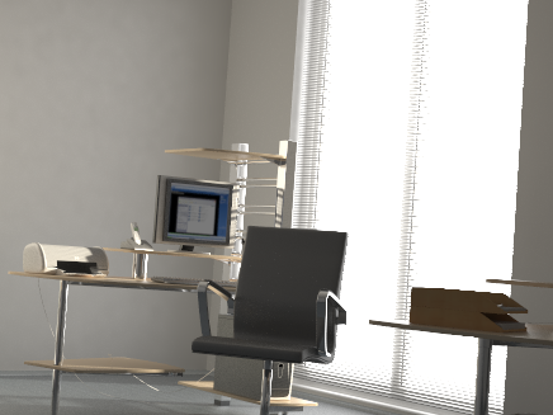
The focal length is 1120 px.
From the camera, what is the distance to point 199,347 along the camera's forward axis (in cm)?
473

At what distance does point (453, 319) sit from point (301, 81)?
4430 mm

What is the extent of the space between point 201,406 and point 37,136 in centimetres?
219

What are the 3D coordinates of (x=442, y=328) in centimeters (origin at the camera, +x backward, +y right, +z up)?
(-349, 51, -37)

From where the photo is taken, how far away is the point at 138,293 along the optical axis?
793 centimetres

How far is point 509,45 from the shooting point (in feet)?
21.3

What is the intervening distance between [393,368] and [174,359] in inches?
76.1

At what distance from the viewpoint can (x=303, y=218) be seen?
776 centimetres

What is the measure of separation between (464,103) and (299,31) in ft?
5.40

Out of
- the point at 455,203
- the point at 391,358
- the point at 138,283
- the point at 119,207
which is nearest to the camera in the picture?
the point at 138,283

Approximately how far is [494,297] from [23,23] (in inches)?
182

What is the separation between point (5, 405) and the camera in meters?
6.03

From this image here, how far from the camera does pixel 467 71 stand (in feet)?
22.1

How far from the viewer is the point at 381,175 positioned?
7251 mm

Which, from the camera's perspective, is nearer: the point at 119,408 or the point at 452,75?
the point at 119,408

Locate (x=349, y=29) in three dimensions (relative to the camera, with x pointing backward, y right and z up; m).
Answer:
(-7.45, 0.48, 1.17)

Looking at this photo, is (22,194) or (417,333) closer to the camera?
(417,333)

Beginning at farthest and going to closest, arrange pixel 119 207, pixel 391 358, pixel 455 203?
pixel 119 207 → pixel 391 358 → pixel 455 203

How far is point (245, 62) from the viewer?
8.21 meters

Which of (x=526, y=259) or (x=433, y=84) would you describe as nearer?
(x=526, y=259)

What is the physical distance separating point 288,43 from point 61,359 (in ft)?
10.2

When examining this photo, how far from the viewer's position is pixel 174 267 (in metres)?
8.11

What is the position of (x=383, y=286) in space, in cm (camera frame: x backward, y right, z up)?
(-700, 66, -49)
